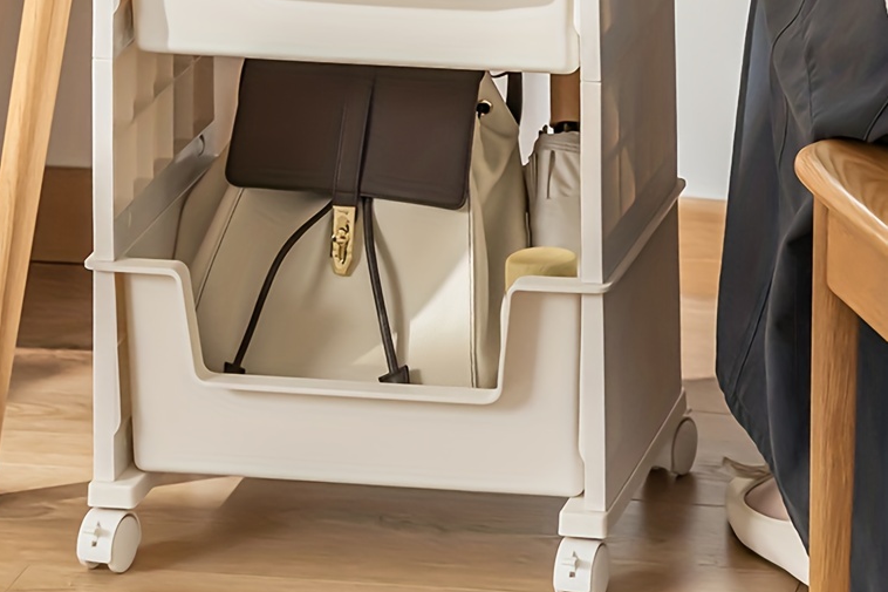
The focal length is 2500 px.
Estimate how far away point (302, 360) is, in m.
1.90
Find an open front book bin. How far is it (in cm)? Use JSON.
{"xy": [402, 14], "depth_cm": 179.0}
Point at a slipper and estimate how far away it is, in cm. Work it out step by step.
Position in the image: (764, 526)
Edges: (731, 481), (807, 585)
Size in the image = √((807 − 731)² + (585 − 481)²) = 129 px
Physical size ≈ 9.8 cm
Distance = focal length × physical size / size in the image = 2500 × 9.8 / 129 = 189.9 cm
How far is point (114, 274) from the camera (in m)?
1.86
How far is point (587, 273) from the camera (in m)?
1.81
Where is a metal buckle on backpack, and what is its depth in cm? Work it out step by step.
Position in the image: (342, 239)
Edges: (341, 274), (345, 206)
Size in the image = √((345 − 341)² + (274 − 206)²) = 68 px
Physical size ≈ 5.1 cm
Distance = focal length × physical size / size in the image = 2500 × 5.1 / 68 = 187.5 cm
